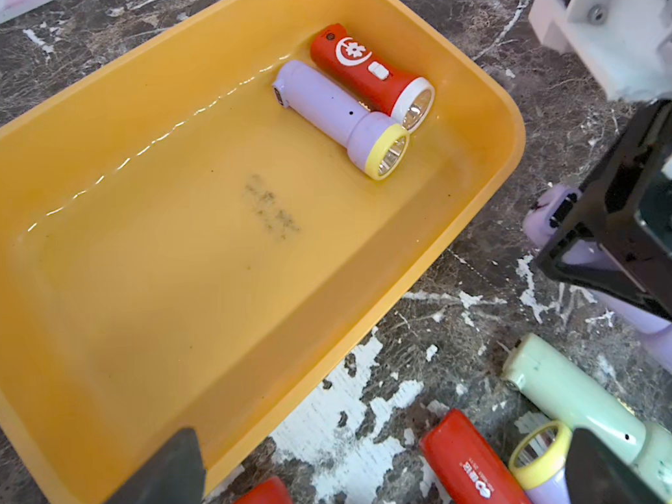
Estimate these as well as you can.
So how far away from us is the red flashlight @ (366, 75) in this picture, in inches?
13.9 inches

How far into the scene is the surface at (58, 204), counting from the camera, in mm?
346 millimetres

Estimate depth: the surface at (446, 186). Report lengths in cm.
35.8 centimetres

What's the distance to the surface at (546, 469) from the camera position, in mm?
260 millimetres

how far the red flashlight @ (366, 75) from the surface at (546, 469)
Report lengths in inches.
11.5 inches

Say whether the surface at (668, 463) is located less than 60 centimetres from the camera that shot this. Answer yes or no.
Yes

